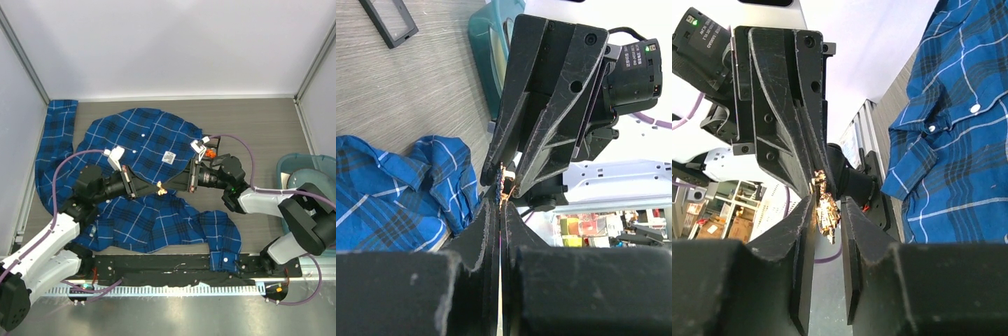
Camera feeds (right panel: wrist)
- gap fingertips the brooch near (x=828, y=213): 0.3 in
